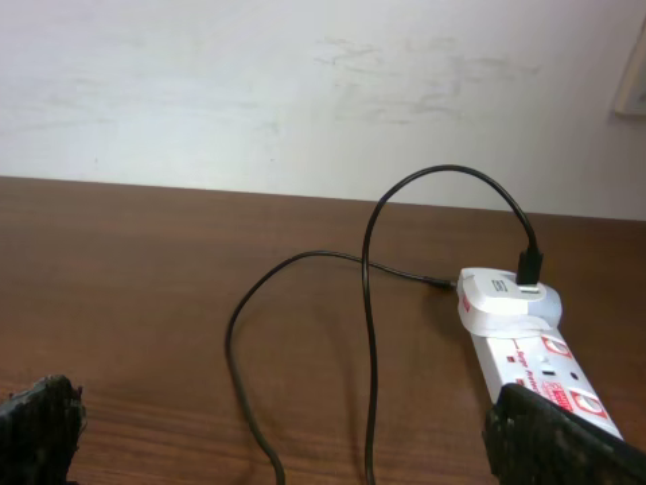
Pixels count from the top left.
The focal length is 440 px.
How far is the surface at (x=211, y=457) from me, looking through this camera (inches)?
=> 10.5 in
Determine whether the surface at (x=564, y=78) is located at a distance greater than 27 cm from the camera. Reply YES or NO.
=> YES
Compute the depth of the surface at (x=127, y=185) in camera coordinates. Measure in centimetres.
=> 63.1 cm
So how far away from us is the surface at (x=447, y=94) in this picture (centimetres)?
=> 55.3 cm
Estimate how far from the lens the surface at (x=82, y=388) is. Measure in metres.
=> 0.303 m
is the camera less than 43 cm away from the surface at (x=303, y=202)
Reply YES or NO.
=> NO
